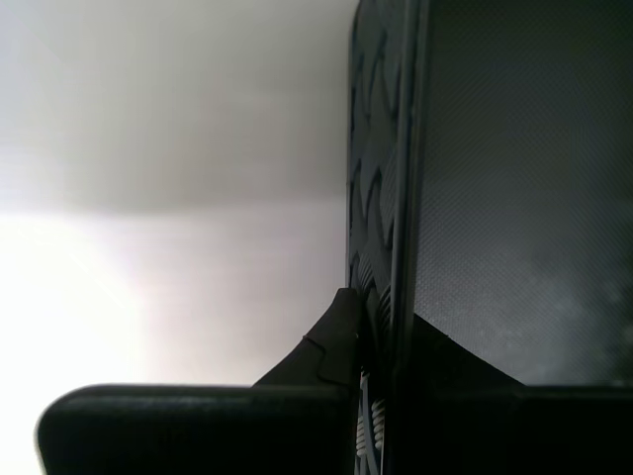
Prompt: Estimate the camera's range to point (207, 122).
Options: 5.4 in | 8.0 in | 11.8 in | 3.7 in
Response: 5.4 in

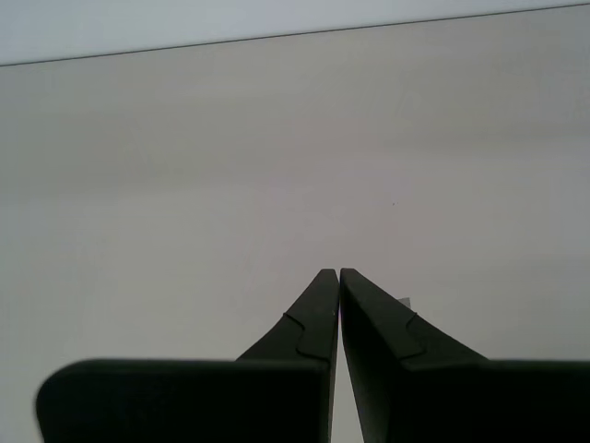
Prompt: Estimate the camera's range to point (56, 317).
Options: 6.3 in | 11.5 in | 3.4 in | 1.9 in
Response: 11.5 in

